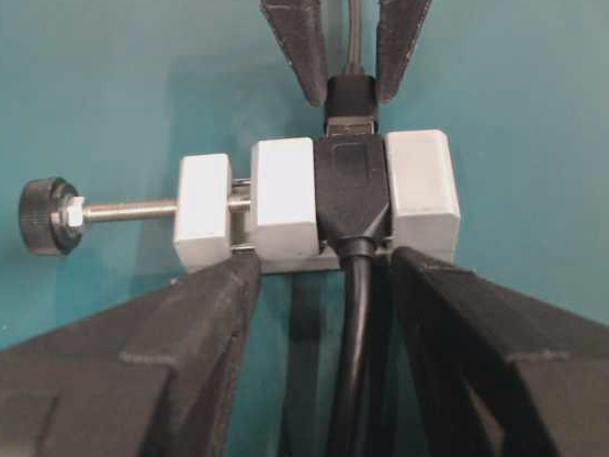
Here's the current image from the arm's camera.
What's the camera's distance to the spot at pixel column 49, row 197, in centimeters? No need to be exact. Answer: 15 cm
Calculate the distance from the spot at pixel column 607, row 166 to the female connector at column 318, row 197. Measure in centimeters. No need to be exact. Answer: 7 cm
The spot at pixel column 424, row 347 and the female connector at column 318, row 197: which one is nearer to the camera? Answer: The spot at pixel column 424, row 347
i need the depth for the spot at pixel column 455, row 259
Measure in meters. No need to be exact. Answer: 0.16 m
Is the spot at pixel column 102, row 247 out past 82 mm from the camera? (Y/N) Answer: Y
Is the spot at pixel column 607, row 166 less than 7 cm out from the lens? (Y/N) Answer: N
